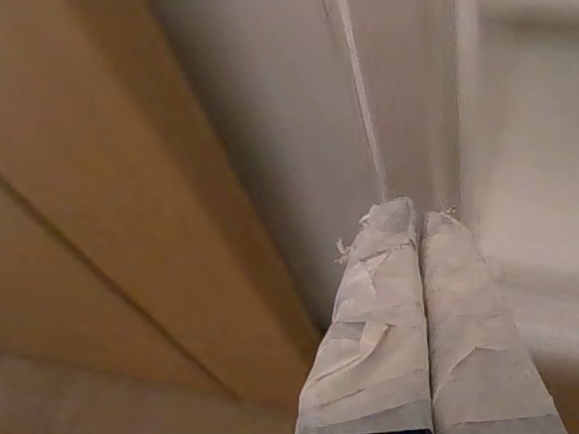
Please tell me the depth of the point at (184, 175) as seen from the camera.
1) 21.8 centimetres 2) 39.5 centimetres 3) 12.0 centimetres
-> 2)
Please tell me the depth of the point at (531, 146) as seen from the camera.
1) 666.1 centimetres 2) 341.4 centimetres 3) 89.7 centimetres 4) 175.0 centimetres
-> 3)
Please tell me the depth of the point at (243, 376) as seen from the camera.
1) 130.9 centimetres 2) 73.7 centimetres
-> 2)
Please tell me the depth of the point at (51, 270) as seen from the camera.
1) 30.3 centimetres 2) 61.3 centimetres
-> 2)
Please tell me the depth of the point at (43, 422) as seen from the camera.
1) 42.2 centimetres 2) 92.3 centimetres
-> 2)
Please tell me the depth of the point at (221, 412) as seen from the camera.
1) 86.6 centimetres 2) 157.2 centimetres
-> 1)
